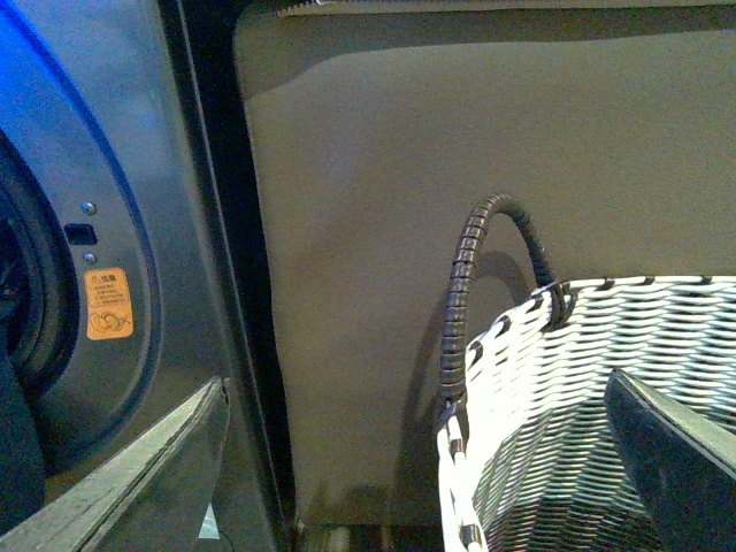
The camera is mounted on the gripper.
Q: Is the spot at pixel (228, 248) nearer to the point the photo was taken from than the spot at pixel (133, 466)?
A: No.
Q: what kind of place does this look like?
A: it looks like an indoor laundry spot, with a front-loading machine beside a plain greyish-brown panel.
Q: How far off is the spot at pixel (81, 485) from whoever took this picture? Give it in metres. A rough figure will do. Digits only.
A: 0.06
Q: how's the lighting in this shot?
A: it's fairly dim, with a blue tint on the left and dark shadows near the bottom.
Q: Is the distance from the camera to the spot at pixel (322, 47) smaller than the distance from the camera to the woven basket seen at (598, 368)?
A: Yes.
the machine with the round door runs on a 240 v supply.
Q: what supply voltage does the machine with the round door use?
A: 240 v
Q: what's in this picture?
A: a white and dark woven basket with a dark wrapped handle sits between two gripper fingers, with a grey front-loading machine with a round door and an orange label on the left.
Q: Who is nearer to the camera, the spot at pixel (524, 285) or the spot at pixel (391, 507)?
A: spot at pixel (524, 285)
